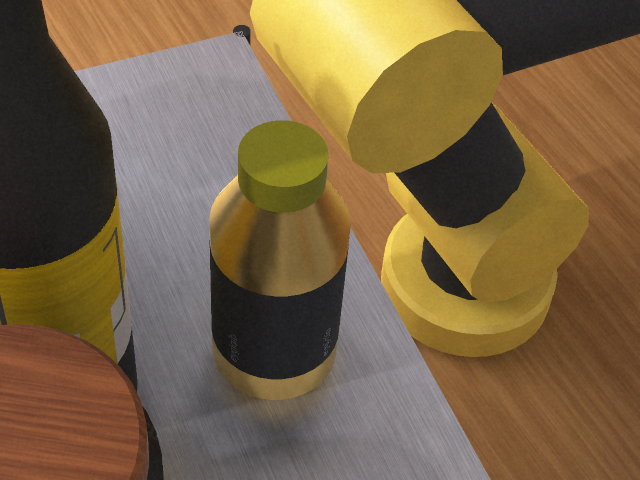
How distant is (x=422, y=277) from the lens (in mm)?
869

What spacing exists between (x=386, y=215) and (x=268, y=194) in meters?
0.533

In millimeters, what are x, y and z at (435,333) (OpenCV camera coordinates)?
(77, 63, 857)

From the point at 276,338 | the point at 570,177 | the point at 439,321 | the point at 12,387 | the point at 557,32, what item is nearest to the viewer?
the point at 12,387

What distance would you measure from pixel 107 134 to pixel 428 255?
19.35 inches

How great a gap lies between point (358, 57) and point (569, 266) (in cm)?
37.7

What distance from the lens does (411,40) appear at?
59.4cm

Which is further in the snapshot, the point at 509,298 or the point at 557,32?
the point at 509,298

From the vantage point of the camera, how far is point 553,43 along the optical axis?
68.8cm

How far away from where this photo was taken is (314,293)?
0.449 m

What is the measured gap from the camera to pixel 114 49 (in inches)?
41.05

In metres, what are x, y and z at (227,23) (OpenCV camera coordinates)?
(-0.077, -0.181, 1.070)

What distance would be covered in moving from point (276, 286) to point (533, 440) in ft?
1.439

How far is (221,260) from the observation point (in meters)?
0.445

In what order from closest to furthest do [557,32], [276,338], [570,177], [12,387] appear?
[12,387] → [276,338] → [557,32] → [570,177]

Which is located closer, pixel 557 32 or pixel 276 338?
pixel 276 338

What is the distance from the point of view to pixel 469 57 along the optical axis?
0.620m

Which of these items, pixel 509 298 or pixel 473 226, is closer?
pixel 473 226

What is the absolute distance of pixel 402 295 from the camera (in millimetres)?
861

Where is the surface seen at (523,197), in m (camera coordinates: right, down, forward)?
(0.123, -0.026, 0.775)

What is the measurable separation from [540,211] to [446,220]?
57 mm

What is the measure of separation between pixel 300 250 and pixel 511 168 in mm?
355

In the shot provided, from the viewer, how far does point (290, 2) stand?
0.635m
